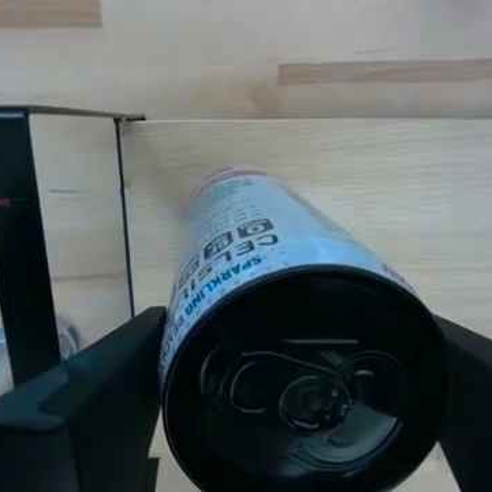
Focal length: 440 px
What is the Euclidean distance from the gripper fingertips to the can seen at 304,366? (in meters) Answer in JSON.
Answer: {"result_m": 0.025}
